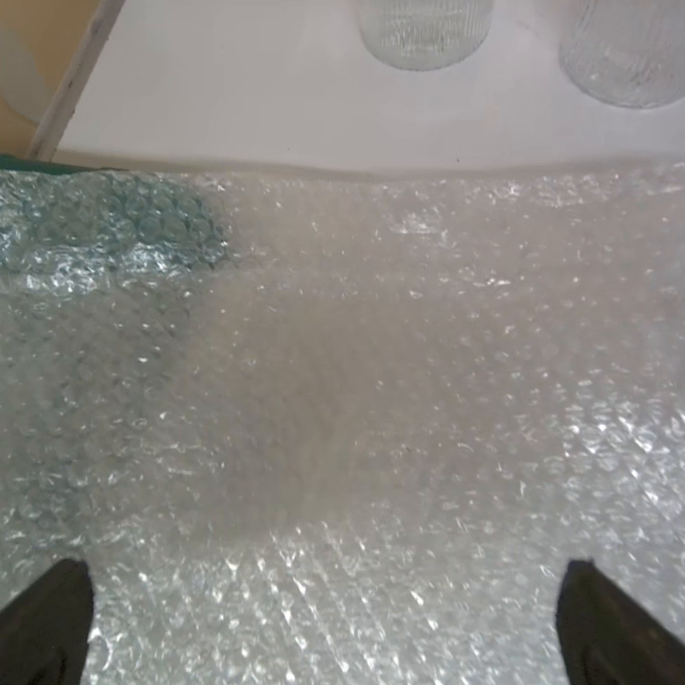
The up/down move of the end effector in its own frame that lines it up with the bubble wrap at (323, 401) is 5 cm down.
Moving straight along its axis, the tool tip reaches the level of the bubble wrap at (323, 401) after 12 cm.
